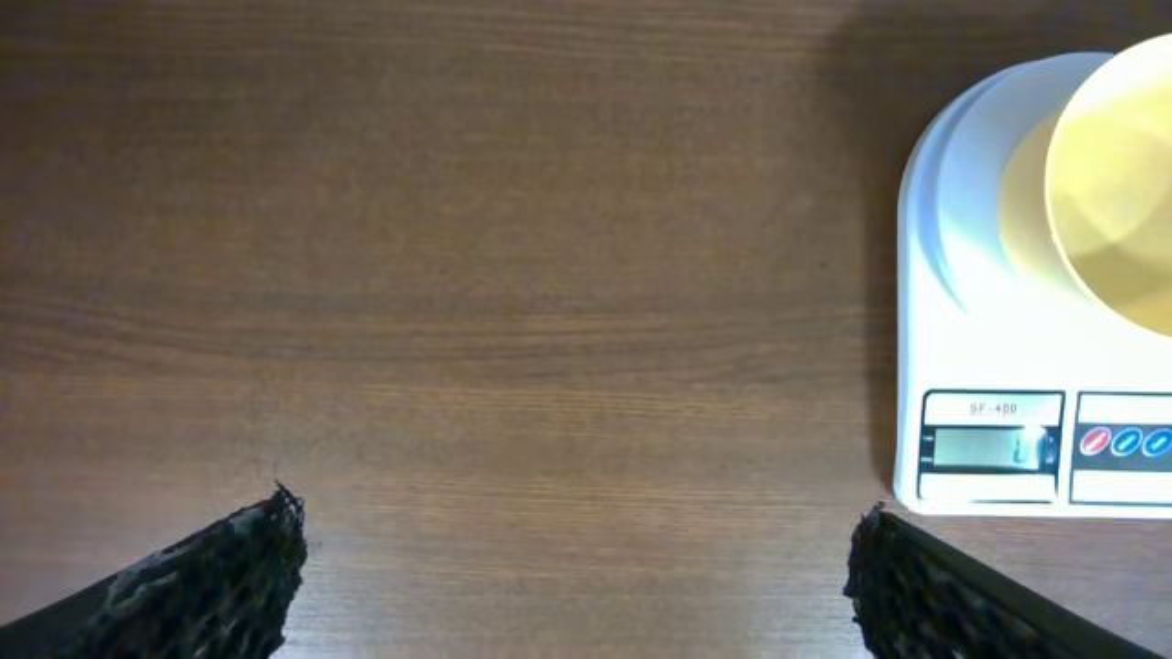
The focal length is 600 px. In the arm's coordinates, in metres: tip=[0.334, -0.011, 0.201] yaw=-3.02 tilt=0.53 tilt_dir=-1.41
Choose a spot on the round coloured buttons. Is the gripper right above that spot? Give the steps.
Round coloured buttons: at (1121, 440)
Where the gripper would land: (592, 425)
Offset right in the image ≈ 0.255 m
Offset up in the image ≈ -0.002 m
Image right, in the arm's axes = (cos(yaw), sin(yaw)) = (cos(-3.02), sin(-3.02)) = (-0.993, -0.121)
Image up, in the arm's axes = (-sin(yaw), cos(yaw)) = (0.121, -0.993)
Move = offset right × image right + offset up × image up = 0.255 × (-0.993, -0.121) + (-0.002) × (0.121, -0.993) = (-0.253, -0.029) m
New position = tip + move = (0.334, -0.011) + (-0.253, -0.029) = (0.081, -0.040) m
Distance to move = √((-0.253)² + (-0.029)²) = 0.255 m
Lined up (within 0.02 m)? 0.255 ≥ 0.02, so no
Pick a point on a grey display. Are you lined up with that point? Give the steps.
Grey display: at (989, 445)
Where the gripper would land: (592, 425)
Offset right in the image ≈ 0.192 m
Offset up in the image ≈ -0.005 m
Image right, in the arm's axes = (cos(yaw), sin(yaw)) = (cos(-3.02), sin(-3.02)) = (-0.993, -0.121)
Image up, in the arm's axes = (-sin(yaw), cos(yaw)) = (0.121, -0.993)
Move = offset right × image right + offset up × image up = 0.192 × (-0.993, -0.121) + (-0.005) × (0.121, -0.993) = (-0.191, -0.018) m
New position = tip + move = (0.334, -0.011) + (-0.191, -0.018) = (0.143, -0.029) m
Distance to move = √((-0.191)² + (-0.018)²) = 0.192 m
Lined up (within 0.02 m)? 0.192 ≥ 0.02, so no
